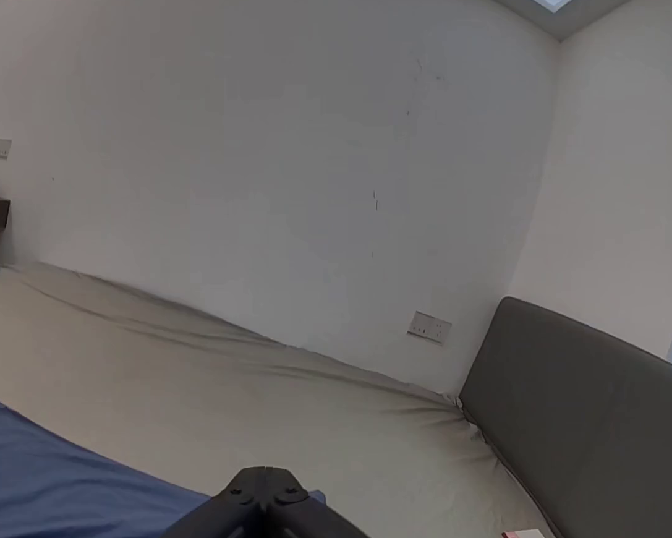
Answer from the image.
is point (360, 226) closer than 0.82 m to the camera no
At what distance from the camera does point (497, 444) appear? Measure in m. 1.04 m
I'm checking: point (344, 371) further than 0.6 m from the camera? yes
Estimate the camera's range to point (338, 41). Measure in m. 1.27 m
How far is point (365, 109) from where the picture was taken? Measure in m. 1.31 m
